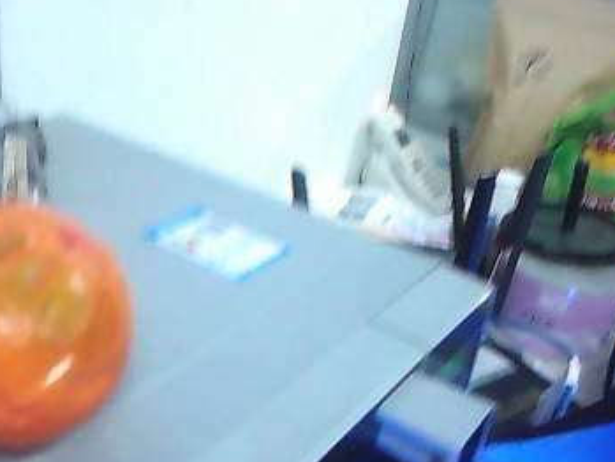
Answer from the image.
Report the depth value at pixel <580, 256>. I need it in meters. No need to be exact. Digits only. 0.86
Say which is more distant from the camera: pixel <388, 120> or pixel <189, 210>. pixel <388, 120>
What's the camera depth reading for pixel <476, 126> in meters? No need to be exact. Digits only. 1.08
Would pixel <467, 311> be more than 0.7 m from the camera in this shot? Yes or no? No.
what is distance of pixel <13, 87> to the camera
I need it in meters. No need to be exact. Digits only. 0.60
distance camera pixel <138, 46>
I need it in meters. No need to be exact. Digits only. 0.69
